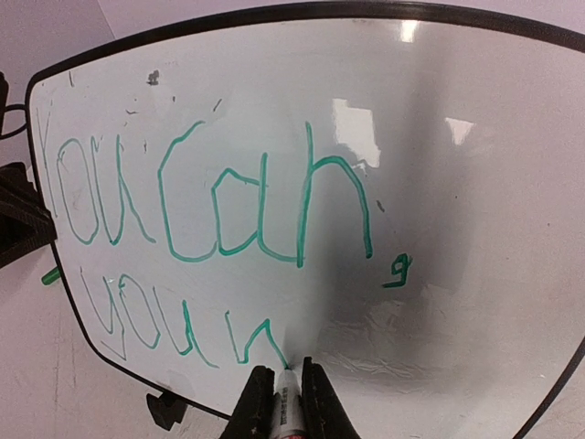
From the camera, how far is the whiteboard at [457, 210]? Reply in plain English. I'd say 8.4 cm.
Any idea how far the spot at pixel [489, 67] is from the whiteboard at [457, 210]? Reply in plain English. I get 4.3 cm.
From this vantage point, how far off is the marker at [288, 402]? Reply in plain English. Somewhere near 7.2 cm.
